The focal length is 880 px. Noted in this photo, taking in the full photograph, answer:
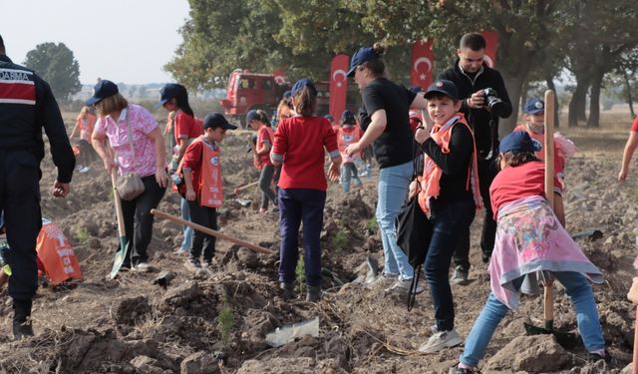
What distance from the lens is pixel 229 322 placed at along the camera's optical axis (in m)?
5.61

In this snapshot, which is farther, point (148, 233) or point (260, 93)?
point (260, 93)

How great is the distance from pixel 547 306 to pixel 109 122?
434 centimetres

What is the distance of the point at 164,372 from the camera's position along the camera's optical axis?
15.1ft

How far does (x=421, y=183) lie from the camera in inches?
217

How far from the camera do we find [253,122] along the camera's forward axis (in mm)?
11672

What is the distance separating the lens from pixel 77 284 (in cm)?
748

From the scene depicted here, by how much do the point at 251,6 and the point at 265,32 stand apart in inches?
79.8

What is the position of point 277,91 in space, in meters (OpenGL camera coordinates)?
(-1.81, 4.20, -38.62)

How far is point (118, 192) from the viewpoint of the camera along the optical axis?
306 inches

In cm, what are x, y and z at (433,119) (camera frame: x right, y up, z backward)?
(71, 42, -547)

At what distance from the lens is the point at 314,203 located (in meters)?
6.82

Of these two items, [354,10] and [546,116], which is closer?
[546,116]

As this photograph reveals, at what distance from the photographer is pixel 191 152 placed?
324 inches

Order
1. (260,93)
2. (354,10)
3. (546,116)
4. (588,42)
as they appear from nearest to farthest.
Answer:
(546,116) → (354,10) → (588,42) → (260,93)

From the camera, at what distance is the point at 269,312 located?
5992 millimetres

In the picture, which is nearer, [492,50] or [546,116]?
[546,116]

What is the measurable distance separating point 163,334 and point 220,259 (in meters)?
2.99

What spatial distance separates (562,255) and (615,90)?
7415 cm

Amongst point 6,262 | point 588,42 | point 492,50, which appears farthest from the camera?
point 588,42

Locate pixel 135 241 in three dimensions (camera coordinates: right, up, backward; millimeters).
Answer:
(-1670, -498, -8000)

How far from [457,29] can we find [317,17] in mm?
6655

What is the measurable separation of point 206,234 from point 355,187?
22.8ft
